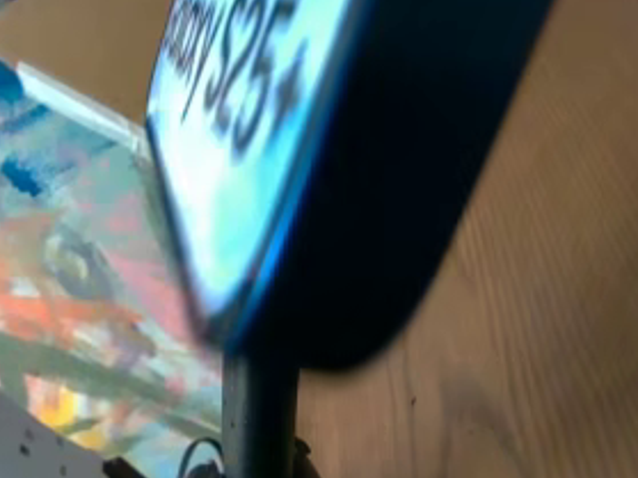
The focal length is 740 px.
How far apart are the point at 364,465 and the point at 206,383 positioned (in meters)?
0.703

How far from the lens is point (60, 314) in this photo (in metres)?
1.077

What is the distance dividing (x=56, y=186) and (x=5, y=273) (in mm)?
180

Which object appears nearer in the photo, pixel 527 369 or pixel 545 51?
pixel 527 369

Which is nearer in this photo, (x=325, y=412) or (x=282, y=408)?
(x=282, y=408)

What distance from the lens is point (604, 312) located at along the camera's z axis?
39.6cm

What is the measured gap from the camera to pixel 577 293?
418 mm

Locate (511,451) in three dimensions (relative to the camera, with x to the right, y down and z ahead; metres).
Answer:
(0.100, 0.112, 0.403)

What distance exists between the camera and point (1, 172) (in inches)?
36.60

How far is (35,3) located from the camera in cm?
78.9

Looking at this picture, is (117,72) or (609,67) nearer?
(609,67)

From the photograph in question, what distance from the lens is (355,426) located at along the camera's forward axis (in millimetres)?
531

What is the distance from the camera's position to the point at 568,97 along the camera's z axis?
1.667ft

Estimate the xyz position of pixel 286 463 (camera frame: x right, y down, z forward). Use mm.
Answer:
(-4, 25, 81)

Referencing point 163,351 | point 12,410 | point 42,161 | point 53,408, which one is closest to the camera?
point 12,410

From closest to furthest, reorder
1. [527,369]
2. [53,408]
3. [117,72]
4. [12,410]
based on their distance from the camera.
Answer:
1. [12,410]
2. [527,369]
3. [117,72]
4. [53,408]

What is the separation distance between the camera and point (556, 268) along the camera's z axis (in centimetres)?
43.9

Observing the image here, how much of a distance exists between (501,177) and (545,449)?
0.204 meters

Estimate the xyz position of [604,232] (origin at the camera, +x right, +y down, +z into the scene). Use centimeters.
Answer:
(15.3, -0.4, 42.3)

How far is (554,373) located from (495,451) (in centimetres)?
5.3

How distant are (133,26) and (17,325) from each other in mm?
527

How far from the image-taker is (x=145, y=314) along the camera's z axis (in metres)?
1.081

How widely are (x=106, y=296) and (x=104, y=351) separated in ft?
0.371
